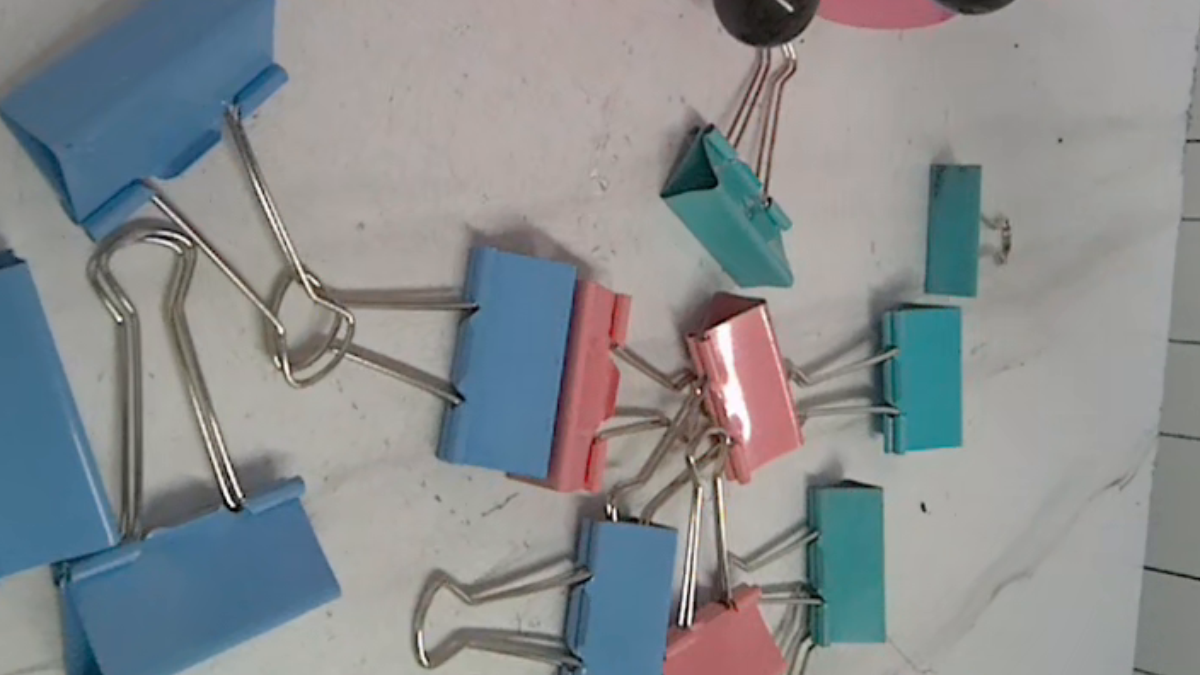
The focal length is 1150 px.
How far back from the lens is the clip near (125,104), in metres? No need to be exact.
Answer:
around 0.21m
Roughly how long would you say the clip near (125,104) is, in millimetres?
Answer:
around 53mm
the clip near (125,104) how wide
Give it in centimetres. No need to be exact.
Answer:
around 3cm
